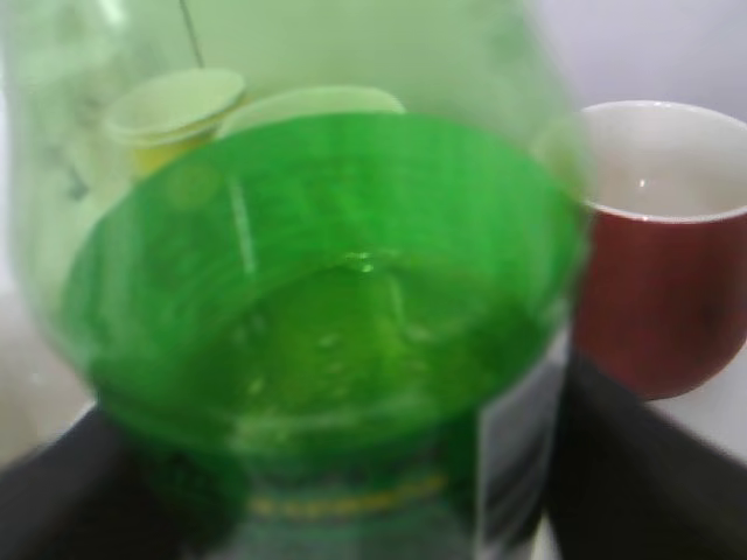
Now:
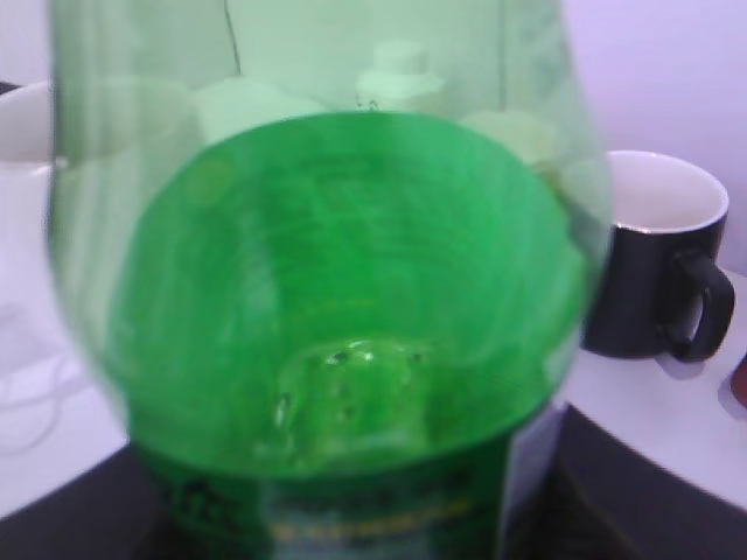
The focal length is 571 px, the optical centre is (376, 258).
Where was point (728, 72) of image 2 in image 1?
out of view
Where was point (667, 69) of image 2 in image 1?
out of view
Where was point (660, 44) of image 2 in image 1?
out of view
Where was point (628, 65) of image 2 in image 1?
out of view
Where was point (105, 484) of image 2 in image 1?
on the gripper
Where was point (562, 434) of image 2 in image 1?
on the gripper
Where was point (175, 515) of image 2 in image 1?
on the gripper
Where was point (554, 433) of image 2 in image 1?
on the gripper
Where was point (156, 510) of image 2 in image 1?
on the gripper
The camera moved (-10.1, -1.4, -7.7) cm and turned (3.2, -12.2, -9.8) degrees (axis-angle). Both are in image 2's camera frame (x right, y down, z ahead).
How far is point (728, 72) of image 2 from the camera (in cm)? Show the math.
Match in image 1: out of view, so can't triangulate
Depth: about 38.6 cm
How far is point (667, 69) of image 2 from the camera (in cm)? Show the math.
Match in image 1: out of view, so can't triangulate
Depth: about 41.1 cm
